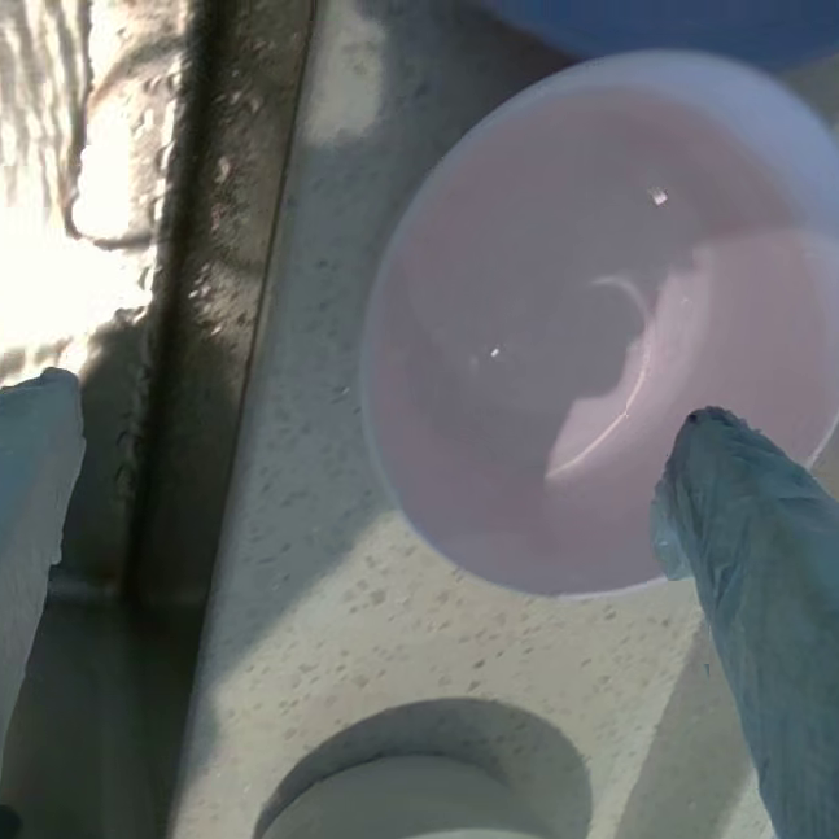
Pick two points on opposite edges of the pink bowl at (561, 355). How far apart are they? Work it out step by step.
True size ~ 11.9 cm
Edge pixels: (386, 490), (838, 142)
Size in the image = sqrt((838 - 386)**2 + (490 - 142)**2) = 570 px
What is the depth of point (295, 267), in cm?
21.0
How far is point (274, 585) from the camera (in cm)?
24.0
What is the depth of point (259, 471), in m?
0.23
